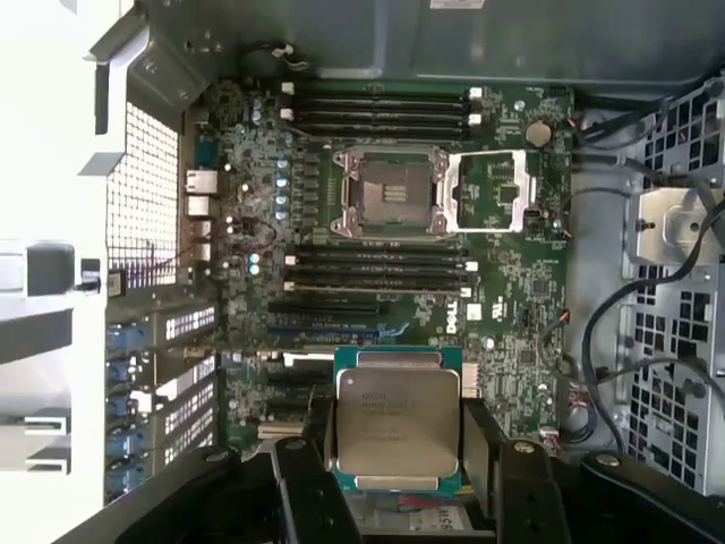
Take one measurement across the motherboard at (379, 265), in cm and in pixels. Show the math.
Physical size ≈ 28.7 cm
Edges: (218, 265), (565, 265)
Size in the image = 565 - 218 = 347 px
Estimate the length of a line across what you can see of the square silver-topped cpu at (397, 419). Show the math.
Physical size ≈ 3.8 cm
Edges: (396, 476), (398, 368)
Size in the image = sqrt((398 - 396)^2 + (476 - 368)^2) = 108 px
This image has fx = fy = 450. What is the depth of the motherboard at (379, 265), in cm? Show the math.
Distance = focal length * physical size / size in the image = 450 * 28.7 / 347 = 37.2 cm
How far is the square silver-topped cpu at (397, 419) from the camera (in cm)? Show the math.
Distance = focal length * physical size / size in the image = 450 * 3.8 / 108 = 15.8 cm
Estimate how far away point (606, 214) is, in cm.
38.1
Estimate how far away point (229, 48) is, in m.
0.316
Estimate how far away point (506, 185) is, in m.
0.366
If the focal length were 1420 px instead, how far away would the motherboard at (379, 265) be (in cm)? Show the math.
Distance = focal length * physical size / size in the image = 1420 * 28.7 / 347 = 117.4 cm
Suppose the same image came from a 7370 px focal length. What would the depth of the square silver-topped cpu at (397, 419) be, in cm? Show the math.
Distance = focal length * physical size / size in the image = 7370 * 3.8 / 108 = 259.3 cm
